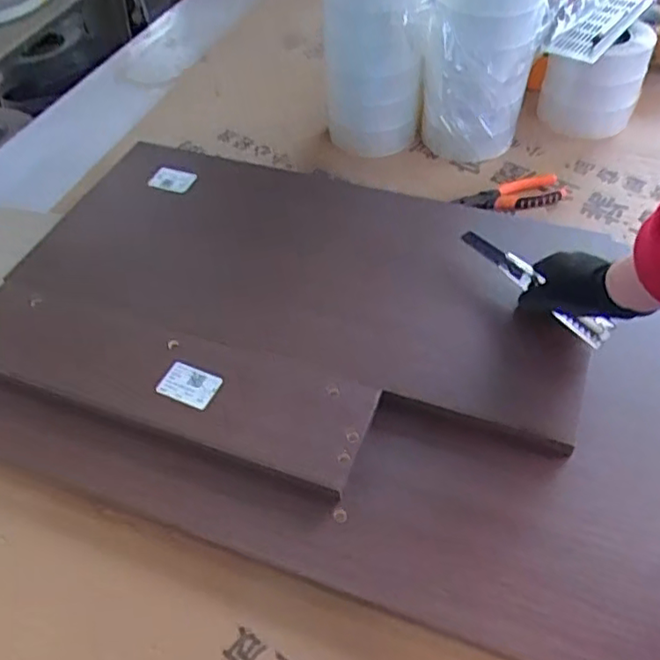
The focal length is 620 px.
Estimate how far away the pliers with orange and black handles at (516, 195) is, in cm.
86.9
